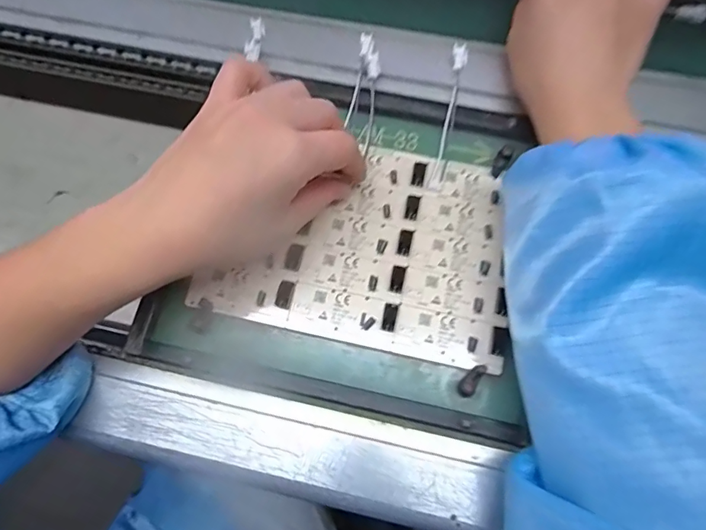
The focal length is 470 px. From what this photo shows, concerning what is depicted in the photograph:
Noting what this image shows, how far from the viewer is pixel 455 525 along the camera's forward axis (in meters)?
0.245

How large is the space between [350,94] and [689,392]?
0.818 ft

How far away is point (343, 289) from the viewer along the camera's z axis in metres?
0.290

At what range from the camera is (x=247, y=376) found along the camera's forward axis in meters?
0.270

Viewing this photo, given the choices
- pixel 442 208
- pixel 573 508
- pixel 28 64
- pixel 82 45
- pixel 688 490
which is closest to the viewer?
pixel 688 490

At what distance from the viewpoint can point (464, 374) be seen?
0.901 feet

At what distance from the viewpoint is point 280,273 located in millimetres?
292

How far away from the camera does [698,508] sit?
0.178m

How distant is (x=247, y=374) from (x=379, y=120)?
0.184m

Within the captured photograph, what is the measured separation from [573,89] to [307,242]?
0.587ft

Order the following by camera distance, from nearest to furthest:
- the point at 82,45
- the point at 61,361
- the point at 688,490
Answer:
the point at 688,490
the point at 61,361
the point at 82,45

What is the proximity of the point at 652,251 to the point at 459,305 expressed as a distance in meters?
0.108

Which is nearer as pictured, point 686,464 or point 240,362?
point 686,464

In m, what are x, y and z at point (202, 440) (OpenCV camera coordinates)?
(-0.083, 0.097, 0.259)

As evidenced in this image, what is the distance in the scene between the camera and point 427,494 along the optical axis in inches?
9.81

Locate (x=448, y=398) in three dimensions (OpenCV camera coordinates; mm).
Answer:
(55, 77, 271)

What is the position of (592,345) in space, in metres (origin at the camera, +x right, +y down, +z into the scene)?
(0.106, 0.036, 0.207)

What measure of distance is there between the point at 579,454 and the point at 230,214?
190mm

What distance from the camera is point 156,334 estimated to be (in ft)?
0.924

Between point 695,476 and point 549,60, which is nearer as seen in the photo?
point 695,476

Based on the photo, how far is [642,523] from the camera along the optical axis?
0.183m

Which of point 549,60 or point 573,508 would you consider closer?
point 573,508

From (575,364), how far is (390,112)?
0.197 m
